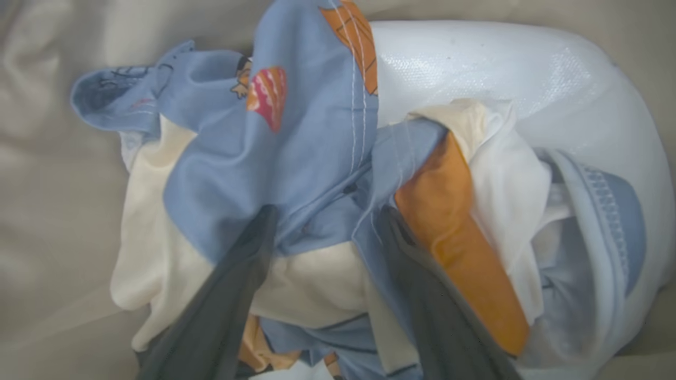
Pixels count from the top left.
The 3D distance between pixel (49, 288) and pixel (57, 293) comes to 5 mm.
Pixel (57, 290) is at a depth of 139 mm.
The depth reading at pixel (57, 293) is 139 mm.
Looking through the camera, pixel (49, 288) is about 137 mm away.
